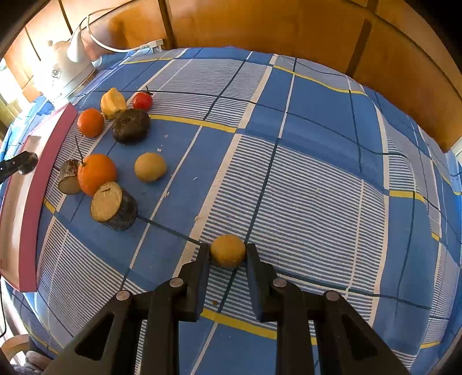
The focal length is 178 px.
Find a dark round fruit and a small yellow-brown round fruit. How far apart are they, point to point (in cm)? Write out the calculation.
Dark round fruit: pixel (131, 126), depth ≈ 14.9 cm
Small yellow-brown round fruit: pixel (227, 250), depth ≈ 10.8 cm
Difference across the image ≈ 14.5 cm
Depth difference = 14.9 - 10.8 = 4.1 cm
Distance = √(difference across the image² + depth difference²) = √(14.5² + 4.1²) = 15.1 cm
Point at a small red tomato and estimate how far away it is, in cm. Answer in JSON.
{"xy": [142, 101], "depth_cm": 16.8}
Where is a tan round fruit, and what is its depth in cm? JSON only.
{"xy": [150, 170], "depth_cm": 13.4}
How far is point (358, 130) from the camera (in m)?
0.16
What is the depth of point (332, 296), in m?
0.06
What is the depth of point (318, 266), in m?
0.12
